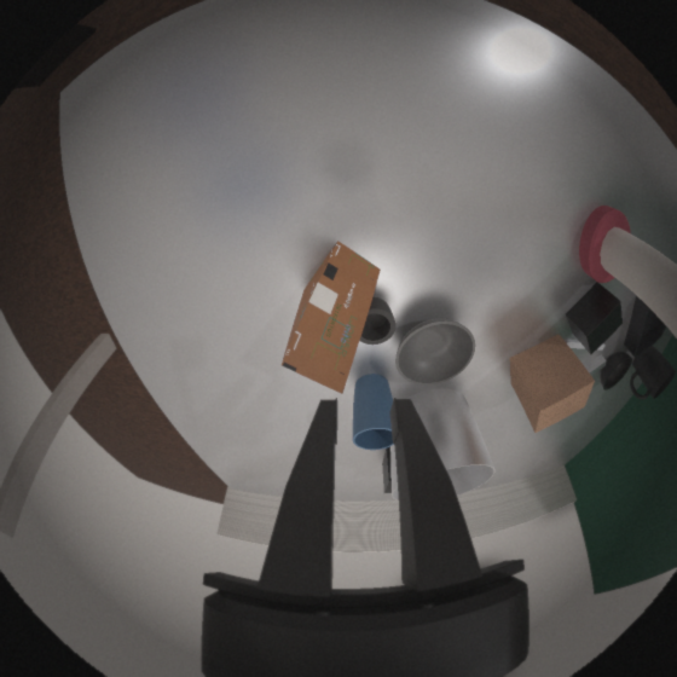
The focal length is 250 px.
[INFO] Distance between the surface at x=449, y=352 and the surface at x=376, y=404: 3.8 inches
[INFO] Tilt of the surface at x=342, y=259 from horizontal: 61 degrees
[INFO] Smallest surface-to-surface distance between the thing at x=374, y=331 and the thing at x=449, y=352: 0.4 inches
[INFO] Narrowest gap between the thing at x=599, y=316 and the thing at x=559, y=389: 0.8 inches
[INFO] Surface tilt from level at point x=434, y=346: 0 degrees
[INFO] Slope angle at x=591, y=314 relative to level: 90 degrees
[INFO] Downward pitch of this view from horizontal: 52 degrees
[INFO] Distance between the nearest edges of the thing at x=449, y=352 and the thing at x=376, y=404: 1.1 inches
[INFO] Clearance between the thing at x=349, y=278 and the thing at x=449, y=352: 2.0 inches
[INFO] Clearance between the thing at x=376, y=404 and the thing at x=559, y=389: 6.2 inches
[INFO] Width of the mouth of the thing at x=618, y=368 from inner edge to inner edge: 2.8 inches
